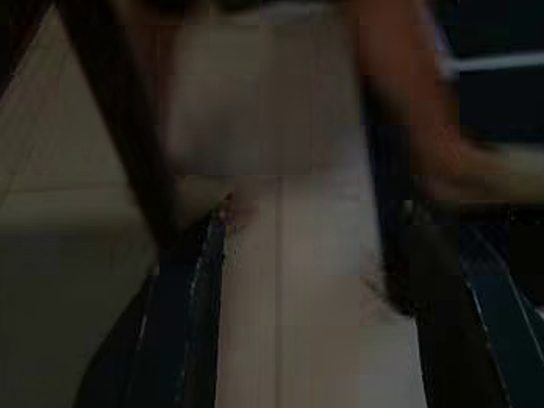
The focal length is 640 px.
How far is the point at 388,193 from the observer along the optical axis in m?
1.11

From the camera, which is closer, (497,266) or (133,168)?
(497,266)

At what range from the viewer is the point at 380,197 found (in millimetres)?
1104

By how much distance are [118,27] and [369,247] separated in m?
0.55

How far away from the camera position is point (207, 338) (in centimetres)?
8.6

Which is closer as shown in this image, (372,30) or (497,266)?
(497,266)

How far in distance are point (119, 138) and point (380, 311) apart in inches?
18.05

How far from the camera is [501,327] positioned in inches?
3.06

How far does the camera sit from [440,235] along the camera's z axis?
92 mm

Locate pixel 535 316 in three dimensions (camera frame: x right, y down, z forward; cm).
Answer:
(3.2, 1.3, 7.9)

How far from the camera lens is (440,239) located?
9.2 cm

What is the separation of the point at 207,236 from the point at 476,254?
0.04 metres

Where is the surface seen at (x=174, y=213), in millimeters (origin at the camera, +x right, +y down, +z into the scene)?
(-126, 12, 828)

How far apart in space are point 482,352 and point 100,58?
24.85 inches

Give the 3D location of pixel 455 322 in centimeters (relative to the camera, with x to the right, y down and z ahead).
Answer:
(2.3, 1.5, 8.5)

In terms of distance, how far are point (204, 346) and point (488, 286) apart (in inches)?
1.44

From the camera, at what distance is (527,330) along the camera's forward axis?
77mm

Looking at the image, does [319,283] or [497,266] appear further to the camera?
[319,283]

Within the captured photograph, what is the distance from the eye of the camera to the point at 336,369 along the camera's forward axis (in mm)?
902

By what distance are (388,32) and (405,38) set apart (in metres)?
0.03

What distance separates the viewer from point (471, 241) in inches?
3.50
